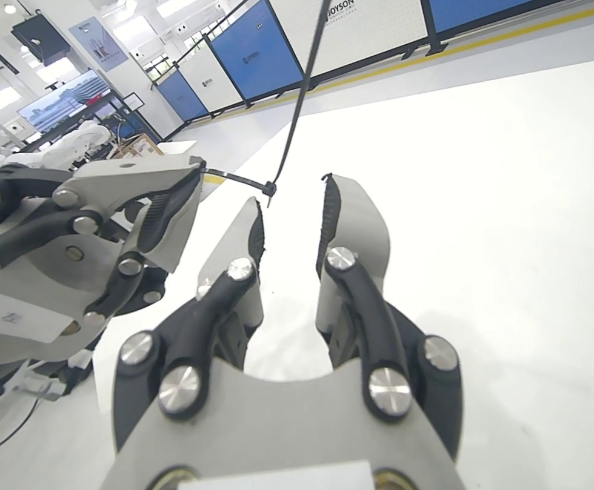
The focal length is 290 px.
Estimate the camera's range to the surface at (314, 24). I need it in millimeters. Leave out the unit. 2183
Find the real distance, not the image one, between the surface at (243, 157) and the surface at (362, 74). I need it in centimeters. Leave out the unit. 128.5
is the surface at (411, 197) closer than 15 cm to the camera no
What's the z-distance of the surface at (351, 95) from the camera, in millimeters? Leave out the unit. 2058
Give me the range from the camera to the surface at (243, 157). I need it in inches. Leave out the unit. 94.1
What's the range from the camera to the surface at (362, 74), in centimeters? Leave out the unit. 220.9
